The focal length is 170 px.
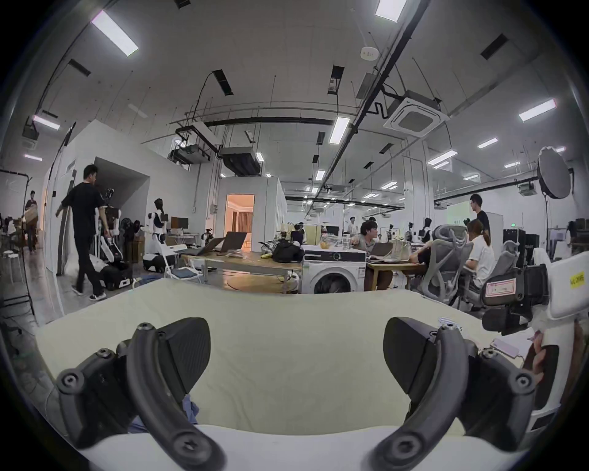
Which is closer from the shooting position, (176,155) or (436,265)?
(436,265)

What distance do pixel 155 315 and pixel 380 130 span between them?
771.9 cm

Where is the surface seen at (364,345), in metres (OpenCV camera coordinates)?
(0.264, 0.416, 0.547)

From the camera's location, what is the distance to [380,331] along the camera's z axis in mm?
637

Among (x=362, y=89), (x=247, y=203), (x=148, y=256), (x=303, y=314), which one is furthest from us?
(x=247, y=203)

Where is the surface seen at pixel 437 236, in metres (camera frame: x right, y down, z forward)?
(1.279, 0.003, 1.233)

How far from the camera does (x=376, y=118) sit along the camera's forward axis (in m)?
4.768

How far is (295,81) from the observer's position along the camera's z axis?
144.78 inches

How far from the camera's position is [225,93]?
395.8 centimetres

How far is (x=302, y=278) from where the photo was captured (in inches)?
59.89

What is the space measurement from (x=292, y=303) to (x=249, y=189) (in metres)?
6.063

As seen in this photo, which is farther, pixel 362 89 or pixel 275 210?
pixel 275 210

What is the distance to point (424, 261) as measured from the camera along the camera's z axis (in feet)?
4.648

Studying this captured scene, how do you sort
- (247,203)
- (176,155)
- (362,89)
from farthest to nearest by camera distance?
(247,203) > (176,155) > (362,89)

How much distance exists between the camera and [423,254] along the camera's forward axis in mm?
1418

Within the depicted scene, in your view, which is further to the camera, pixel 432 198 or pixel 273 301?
pixel 432 198

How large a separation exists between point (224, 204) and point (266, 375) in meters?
6.651

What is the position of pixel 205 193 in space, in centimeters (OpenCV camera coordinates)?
(-323.2, -154.2, 568.9)

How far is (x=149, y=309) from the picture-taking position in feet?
1.961

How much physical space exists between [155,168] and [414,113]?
639.0 centimetres

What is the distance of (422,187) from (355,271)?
21.211ft

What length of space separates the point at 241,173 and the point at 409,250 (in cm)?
611.0

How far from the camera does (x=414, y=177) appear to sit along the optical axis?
18.438 feet
